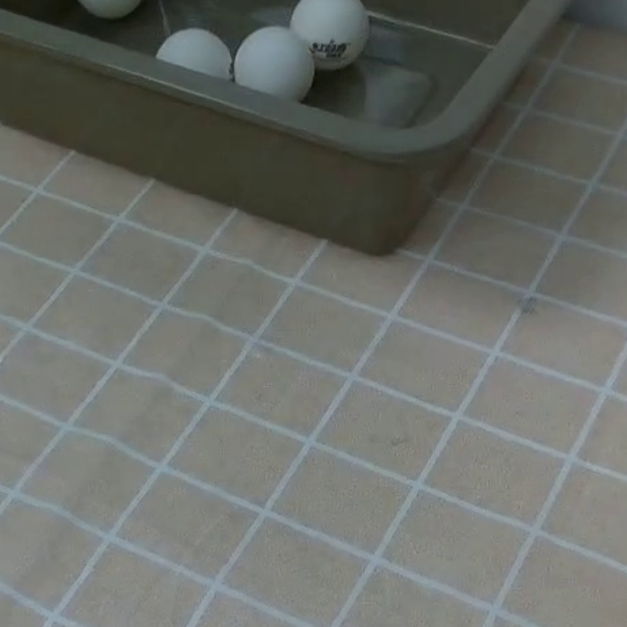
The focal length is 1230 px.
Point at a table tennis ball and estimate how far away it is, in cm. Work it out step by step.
Location: (331, 21)
Edges: (306, 43), (362, 7)
Size in pixels = √((362 - 306)² + (43 - 7)²) = 67 px
Physical size ≈ 3.3 cm
Distance = focal length × physical size / size in pixels = 1230 × 3.3 / 67 = 60.6 cm
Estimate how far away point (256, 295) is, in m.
0.56
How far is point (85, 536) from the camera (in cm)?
48.6
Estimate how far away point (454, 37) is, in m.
0.66
